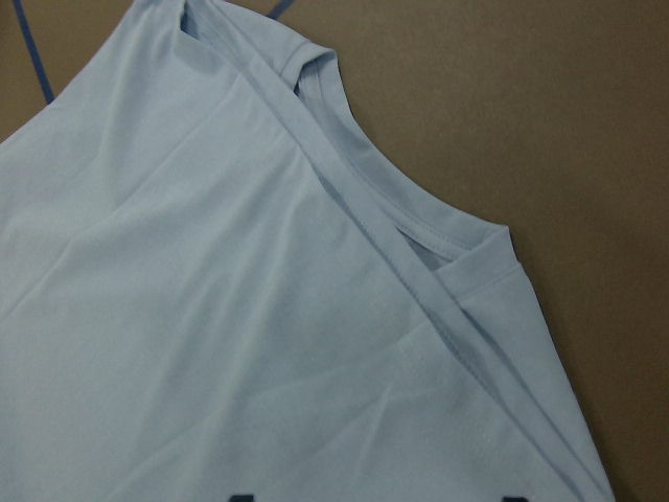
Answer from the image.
Between point (x=460, y=409) and point (x=207, y=446), the one more in the foreground is point (x=460, y=409).
Between point (x=402, y=348) and point (x=49, y=471), the one more in the foreground is point (x=402, y=348).
Between point (x=161, y=205) and point (x=366, y=135), the one more in the foreground is point (x=366, y=135).
Point (x=401, y=18) sits twenty-eight centimetres from the camera.
